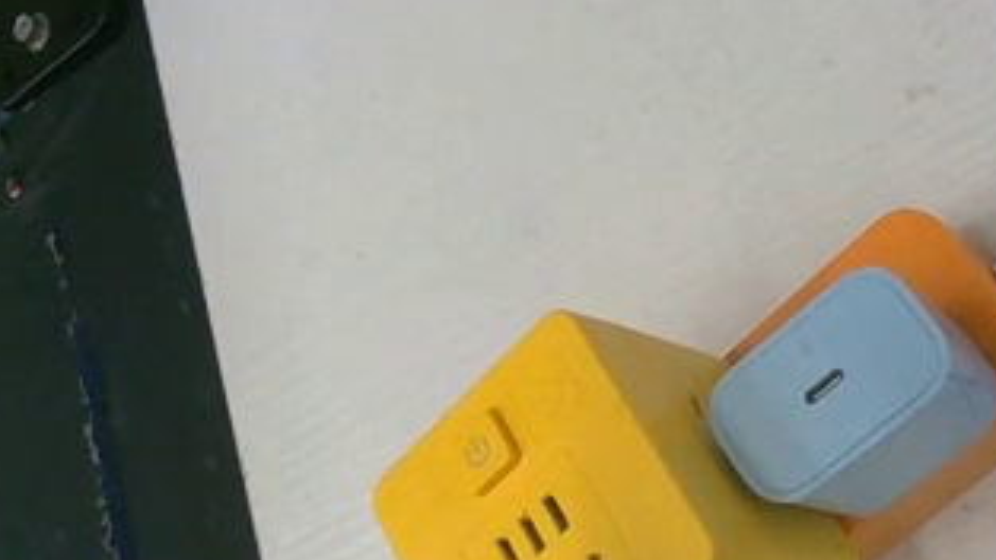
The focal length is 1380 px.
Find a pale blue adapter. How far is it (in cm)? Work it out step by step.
Position in the image: (854, 399)
Endpoints: (751, 489), (949, 323)
Apparent span = √((949 - 751)² + (489 - 323)²) = 258 px
True span ≈ 4.4 cm
Distance = focal length × true span / apparent span = 1380 × 4.4 / 258 = 23.5 cm
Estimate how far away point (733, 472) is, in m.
0.25
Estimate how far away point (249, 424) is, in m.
0.42
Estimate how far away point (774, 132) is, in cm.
32.6
